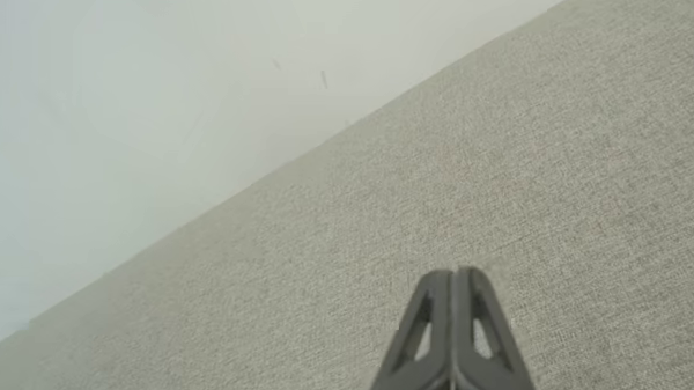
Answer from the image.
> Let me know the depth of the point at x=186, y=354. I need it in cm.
32.6 cm.
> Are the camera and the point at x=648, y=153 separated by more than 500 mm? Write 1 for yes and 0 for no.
0
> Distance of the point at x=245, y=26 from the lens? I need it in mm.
632 mm.
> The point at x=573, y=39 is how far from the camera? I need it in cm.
33.4 cm.
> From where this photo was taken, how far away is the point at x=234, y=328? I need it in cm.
31.5 cm.
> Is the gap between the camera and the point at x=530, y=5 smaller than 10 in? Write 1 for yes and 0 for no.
0
